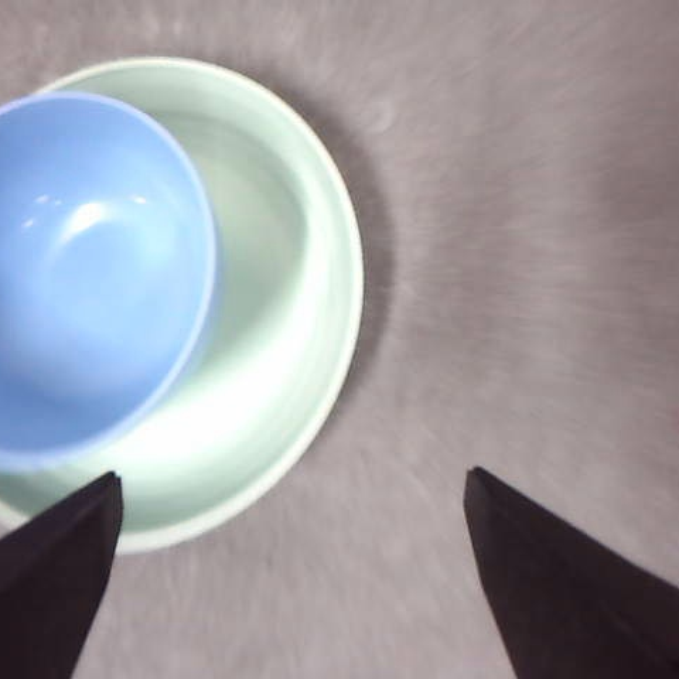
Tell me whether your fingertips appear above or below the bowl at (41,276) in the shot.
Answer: below
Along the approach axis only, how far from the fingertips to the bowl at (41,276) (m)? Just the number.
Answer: 0.179
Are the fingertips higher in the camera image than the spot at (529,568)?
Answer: yes
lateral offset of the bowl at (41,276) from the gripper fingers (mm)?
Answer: left by 115
